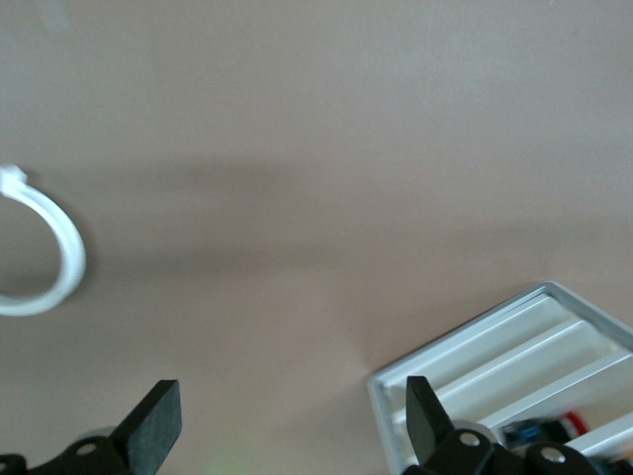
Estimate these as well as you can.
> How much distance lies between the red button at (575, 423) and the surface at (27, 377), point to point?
Straight line: 67.1 centimetres.
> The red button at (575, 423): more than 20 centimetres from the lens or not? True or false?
True.
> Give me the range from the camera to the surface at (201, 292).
Somewhere near 49.5 centimetres.
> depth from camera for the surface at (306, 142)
Maybe 43.7 centimetres.
